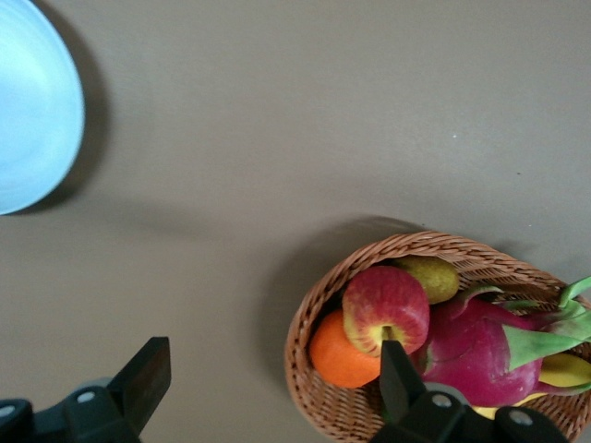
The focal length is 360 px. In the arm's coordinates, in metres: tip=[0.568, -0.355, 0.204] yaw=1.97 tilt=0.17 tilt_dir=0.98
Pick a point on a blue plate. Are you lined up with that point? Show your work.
Blue plate: at (42, 99)
Spot straight below the gripper: (268, 240)
Gap right in the picture ≈ -0.190 m
Gap up in the picture ≈ 0.137 m
Picture right, in the arm's axes = (cos(yaw), sin(yaw)) = (cos(1.97), sin(1.97)) = (-0.389, 0.921)
Picture up, in the arm's axes = (-sin(yaw), cos(yaw)) = (-0.921, -0.389)
Move = gap right × picture right + gap up × picture up = -0.190 × (-0.389, 0.921) + 0.137 × (-0.921, -0.389) = (-0.052, -0.228) m
New position = tip + move = (0.568, -0.355) + (-0.052, -0.228) = (0.516, -0.583) m
Length of the move = √((-0.052)² + (-0.228)²) = 0.234 m
Lined up (within 0.02 m)? 0.234 ≥ 0.02, so no
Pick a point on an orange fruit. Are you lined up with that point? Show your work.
Orange fruit: at (343, 366)
Spot straight below the gripper: (268, 240)
Gap right in the picture ≈ 0.061 m
Gap up in the picture ≈ -0.096 m
Picture right, in the arm's axes = (cos(yaw), sin(yaw)) = (cos(1.97), sin(1.97)) = (-0.389, 0.921)
Picture up, in the arm's axes = (-sin(yaw), cos(yaw)) = (-0.921, -0.389)
Move = gap right × picture right + gap up × picture up = 0.061 × (-0.389, 0.921) + (-0.096) × (-0.921, -0.389) = (0.065, 0.094) m
New position = tip + move = (0.568, -0.355) + (0.065, 0.094) = (0.633, -0.261) m
Length of the move = √(0.065² + 0.094²) = 0.114 m
Lined up (within 0.02 m)? 0.114 ≥ 0.02, so no
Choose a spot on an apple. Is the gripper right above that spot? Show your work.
Apple: at (384, 299)
Spot straight below the gripper: (268, 240)
Gap right in the picture ≈ 0.084 m
Gap up in the picture ≈ -0.019 m
Picture right, in the arm's axes = (cos(yaw), sin(yaw)) = (cos(1.97), sin(1.97)) = (-0.389, 0.921)
Picture up, in the arm's axes = (-sin(yaw), cos(yaw)) = (-0.921, -0.389)
Move = gap right × picture right + gap up × picture up = 0.084 × (-0.389, 0.921) + (-0.019) × (-0.921, -0.389) = (-0.015, 0.085) m
New position = tip + move = (0.568, -0.355) + (-0.015, 0.085) = (0.553, -0.270) m
Length of the move = √((-0.015)² + 0.085²) = 0.086 m
Lined up (within 0.02 m)? 0.086 ≥ 0.02, so no
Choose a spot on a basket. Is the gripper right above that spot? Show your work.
Basket: at (345, 414)
Spot straight below the gripper: (268, 240)
Gap right in the picture ≈ 0.075 m
Gap up in the picture ≈ -0.189 m
Picture right, in the arm's axes = (cos(yaw), sin(yaw)) = (cos(1.97), sin(1.97)) = (-0.389, 0.921)
Picture up, in the arm's axes = (-sin(yaw), cos(yaw)) = (-0.921, -0.389)
Move = gap right × picture right + gap up × picture up = 0.075 × (-0.389, 0.921) + (-0.189) × (-0.921, -0.389) = (0.145, 0.143) m
New position = tip + move = (0.568, -0.355) + (0.145, 0.143) = (0.713, -0.212) m
Length of the move = √(0.145² + 0.143²) = 0.204 m
Lined up (within 0.02 m)? 0.204 ≥ 0.02, so no
